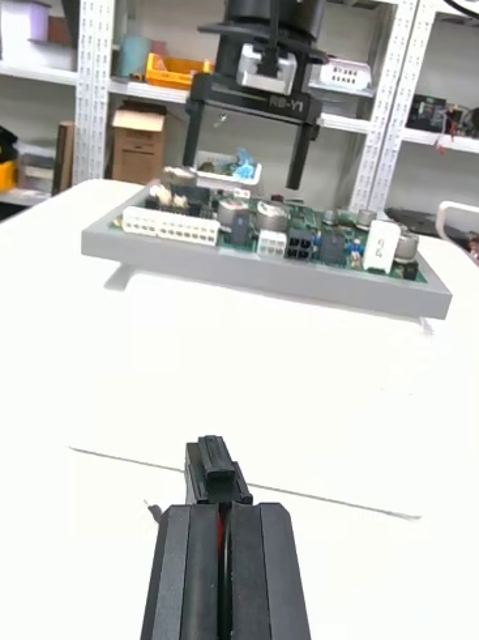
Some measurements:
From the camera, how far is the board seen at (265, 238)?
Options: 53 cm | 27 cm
27 cm
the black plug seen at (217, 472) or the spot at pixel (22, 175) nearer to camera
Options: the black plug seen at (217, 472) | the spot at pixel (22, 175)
the black plug seen at (217, 472)
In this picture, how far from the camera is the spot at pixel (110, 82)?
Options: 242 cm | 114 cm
242 cm
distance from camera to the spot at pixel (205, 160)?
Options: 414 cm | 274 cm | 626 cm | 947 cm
274 cm
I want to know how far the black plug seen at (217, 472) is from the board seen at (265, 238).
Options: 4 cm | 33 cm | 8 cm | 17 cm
17 cm
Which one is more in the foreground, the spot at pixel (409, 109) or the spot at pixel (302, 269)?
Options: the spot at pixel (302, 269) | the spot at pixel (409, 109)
the spot at pixel (302, 269)
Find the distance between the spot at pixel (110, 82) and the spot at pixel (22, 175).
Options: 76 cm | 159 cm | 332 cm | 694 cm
76 cm
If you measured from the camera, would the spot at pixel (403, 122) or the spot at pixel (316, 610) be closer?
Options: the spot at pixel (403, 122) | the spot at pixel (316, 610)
the spot at pixel (316, 610)
